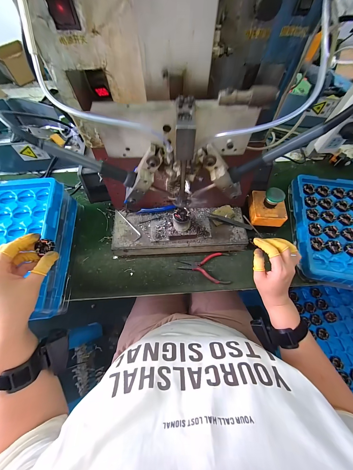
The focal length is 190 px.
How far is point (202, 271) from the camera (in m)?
0.417
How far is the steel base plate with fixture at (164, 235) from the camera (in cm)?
40.5
